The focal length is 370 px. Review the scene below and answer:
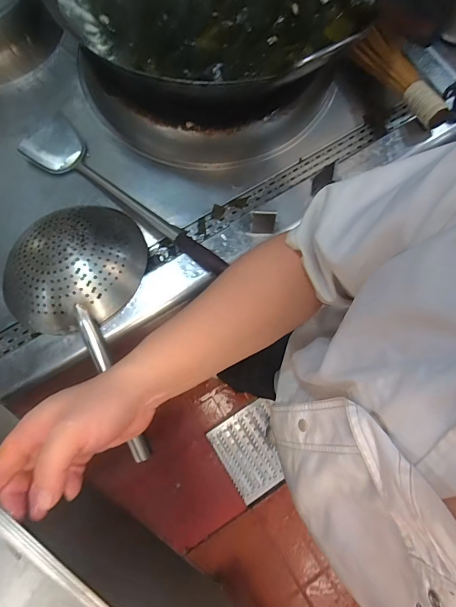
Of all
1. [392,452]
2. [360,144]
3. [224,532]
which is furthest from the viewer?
[224,532]

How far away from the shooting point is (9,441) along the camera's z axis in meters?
0.282

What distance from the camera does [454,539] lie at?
0.588 feet

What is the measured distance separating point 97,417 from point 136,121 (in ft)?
2.107

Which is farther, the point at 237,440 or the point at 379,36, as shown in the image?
the point at 237,440

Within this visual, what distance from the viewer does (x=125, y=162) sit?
757mm

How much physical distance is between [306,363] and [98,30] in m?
0.597

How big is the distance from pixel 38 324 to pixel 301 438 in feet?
1.583

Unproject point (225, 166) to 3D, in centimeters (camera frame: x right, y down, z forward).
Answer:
(-0.4, -28.1, 76.0)

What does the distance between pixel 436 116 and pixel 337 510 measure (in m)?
0.715

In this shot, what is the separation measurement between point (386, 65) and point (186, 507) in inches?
54.64

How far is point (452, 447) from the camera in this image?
196 mm

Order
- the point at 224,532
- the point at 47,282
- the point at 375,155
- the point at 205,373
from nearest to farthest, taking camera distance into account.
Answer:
1. the point at 205,373
2. the point at 47,282
3. the point at 375,155
4. the point at 224,532

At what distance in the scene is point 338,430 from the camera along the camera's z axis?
0.294 metres

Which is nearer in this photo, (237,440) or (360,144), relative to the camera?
(360,144)

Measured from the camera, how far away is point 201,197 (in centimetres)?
75.3

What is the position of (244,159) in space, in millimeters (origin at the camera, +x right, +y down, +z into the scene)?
(34, -293, 757)

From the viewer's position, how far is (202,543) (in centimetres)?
126.1

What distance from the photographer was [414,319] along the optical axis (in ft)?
0.716

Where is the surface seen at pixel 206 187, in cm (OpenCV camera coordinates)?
(-4.4, -23.8, 75.9)

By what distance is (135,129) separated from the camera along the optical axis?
75.5 cm

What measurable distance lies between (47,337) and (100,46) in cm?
47.0

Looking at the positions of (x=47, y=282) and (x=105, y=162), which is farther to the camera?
(x=105, y=162)
